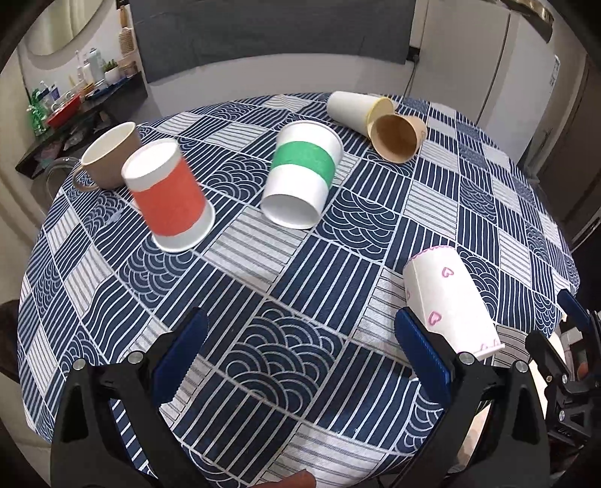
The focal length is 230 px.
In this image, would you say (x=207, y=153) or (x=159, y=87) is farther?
(x=159, y=87)

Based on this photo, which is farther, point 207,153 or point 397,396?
point 207,153

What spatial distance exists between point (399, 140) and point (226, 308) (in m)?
0.307

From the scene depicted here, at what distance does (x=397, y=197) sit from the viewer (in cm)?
25.2

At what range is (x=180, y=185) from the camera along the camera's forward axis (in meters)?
0.166

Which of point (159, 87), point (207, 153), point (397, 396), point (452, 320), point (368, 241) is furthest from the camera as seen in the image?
point (159, 87)

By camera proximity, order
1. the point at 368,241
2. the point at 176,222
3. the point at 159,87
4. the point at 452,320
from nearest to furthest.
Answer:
the point at 452,320 < the point at 176,222 < the point at 368,241 < the point at 159,87

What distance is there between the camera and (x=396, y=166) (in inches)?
11.32

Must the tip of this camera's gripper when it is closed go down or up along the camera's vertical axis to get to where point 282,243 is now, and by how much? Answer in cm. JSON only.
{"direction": "up", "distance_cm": 3.6}

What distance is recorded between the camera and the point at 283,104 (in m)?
0.376

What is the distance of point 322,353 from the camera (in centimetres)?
16.1

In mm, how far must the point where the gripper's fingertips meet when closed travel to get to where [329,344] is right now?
59

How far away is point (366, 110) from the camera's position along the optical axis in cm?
27.1

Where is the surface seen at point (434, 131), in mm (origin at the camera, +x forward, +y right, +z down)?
(366, 269, -227)

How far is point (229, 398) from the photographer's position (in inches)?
5.43

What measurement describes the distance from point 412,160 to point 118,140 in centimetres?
44.3

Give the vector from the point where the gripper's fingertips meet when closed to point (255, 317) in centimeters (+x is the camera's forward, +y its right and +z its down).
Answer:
(4.5, -3.5, 2.3)

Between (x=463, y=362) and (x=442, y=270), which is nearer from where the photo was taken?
(x=463, y=362)

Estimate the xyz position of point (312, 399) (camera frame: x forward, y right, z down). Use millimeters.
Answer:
(141, 9, 112)

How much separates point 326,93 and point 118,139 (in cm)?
41.0

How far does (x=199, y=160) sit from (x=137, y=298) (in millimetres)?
200

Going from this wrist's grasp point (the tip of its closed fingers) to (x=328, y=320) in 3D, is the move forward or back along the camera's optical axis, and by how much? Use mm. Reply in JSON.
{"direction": "forward", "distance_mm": 45}

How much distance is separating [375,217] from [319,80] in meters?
0.898

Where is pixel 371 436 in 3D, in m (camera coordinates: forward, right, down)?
(0.122, 0.053, 0.143)

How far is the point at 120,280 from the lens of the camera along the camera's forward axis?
0.601ft

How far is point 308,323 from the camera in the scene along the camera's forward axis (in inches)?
6.84

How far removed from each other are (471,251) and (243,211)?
261 mm
